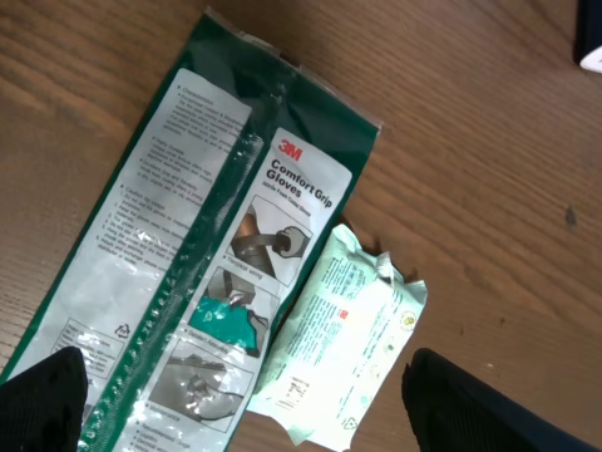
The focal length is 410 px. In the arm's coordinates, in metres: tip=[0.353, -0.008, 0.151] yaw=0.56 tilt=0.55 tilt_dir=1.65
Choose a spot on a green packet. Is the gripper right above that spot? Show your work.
Green packet: pixel (193, 255)
Spot straight below the gripper: (171, 289)
Gap right in the image ≈ 0.013 m
Gap up in the image ≈ 0.020 m
Image right, in the arm's axes = (cos(yaw), sin(yaw)) = (cos(0.56), sin(0.56)) = (0.847, 0.531)
Image up, in the arm's axes = (-sin(yaw), cos(yaw)) = (-0.531, 0.847)
Move = gap right × image right + gap up × image up = 0.013 × (0.847, 0.531) + 0.020 × (-0.531, 0.847) = (0.000, 0.024) m
Goal = tip + move = (0.353, -0.008) + (0.000, 0.024) = (0.353, 0.016) m
Distance to move = √(0.000² + 0.024²) = 0.024 m
Lined up (within 0.02 m)? 0.024 ≥ 0.02, so no
